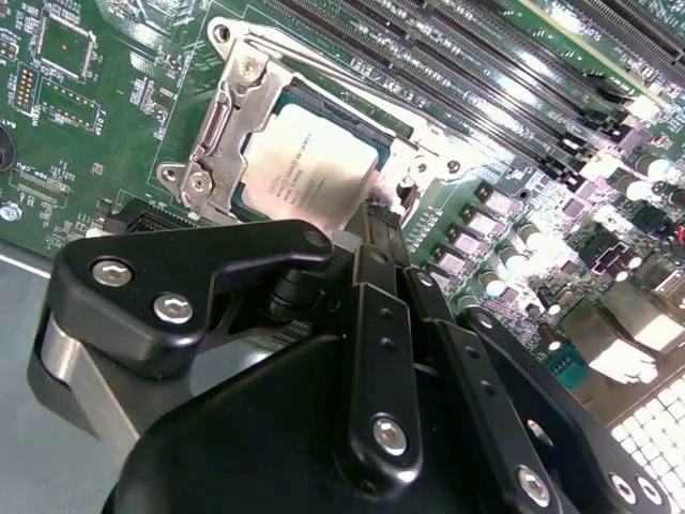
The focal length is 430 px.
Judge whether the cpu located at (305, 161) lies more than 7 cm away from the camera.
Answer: yes
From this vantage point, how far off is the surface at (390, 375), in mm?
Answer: around 77 mm
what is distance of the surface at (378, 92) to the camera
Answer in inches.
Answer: around 5.8 in
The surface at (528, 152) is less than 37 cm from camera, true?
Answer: yes
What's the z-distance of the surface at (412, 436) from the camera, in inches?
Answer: around 2.7 in
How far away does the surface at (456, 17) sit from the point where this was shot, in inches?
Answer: around 5.3 in
